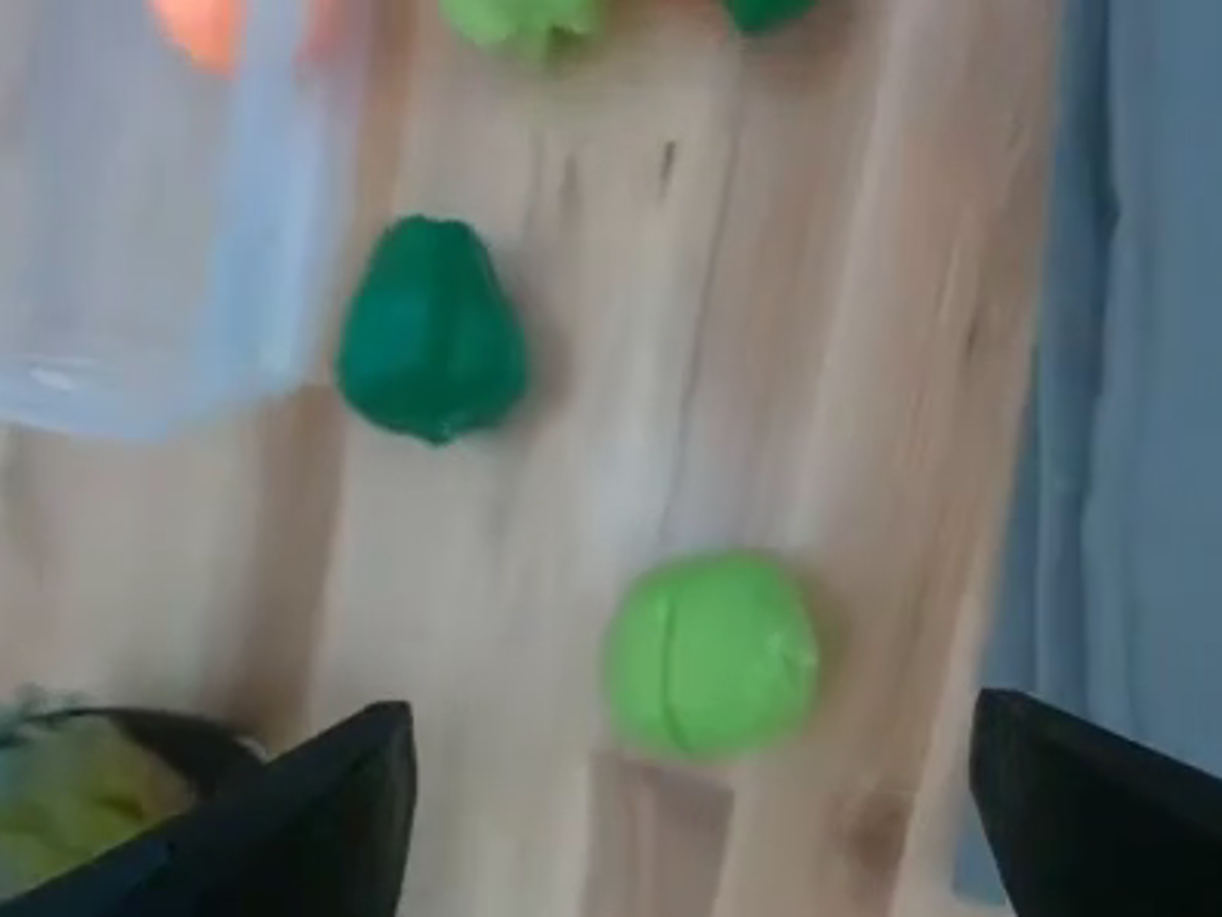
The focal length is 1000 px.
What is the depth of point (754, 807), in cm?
25.9
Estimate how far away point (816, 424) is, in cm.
25.0
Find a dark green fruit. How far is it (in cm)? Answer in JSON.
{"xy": [427, 328], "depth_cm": 23.7}
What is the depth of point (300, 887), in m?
0.077
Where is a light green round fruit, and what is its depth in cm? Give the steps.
Position in the image: (711, 653)
Opposite edges: (603, 656), (819, 656)
Span in pixels = 819 - 603 = 216 px
Actual span ≈ 4.9 cm
Distance from the camera = focal length · actual span / span in pixels = 1000 · 4.9 / 216 = 22.7 cm
